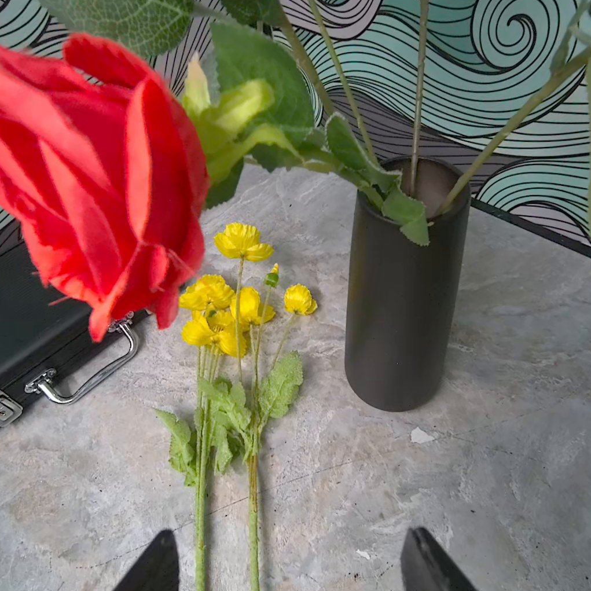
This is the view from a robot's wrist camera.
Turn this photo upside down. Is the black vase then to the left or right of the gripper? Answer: left
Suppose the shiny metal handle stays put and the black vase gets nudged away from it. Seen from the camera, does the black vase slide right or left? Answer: right
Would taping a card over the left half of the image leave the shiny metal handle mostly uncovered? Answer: no
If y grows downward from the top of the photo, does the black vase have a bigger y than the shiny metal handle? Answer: no
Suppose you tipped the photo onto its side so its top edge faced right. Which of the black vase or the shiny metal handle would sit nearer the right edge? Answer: the black vase
